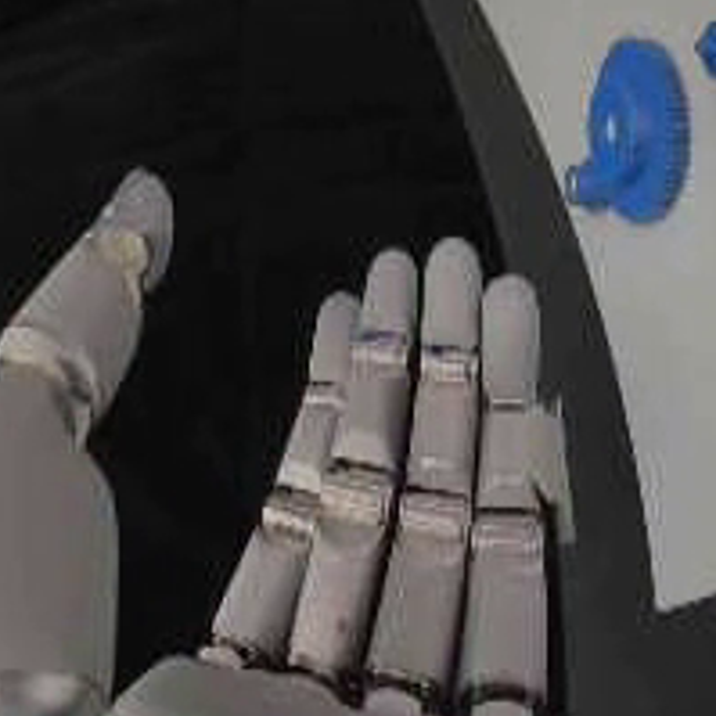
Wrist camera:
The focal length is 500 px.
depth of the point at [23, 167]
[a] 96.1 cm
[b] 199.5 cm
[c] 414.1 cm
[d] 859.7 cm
[a] 96.1 cm

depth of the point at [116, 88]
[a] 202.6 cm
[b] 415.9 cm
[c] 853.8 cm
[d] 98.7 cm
[d] 98.7 cm

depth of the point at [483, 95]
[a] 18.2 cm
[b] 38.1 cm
[b] 38.1 cm

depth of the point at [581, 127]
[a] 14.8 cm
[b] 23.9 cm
[b] 23.9 cm

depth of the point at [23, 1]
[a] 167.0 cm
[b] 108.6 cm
[b] 108.6 cm

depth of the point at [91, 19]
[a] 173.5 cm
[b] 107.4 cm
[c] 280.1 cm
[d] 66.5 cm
[b] 107.4 cm

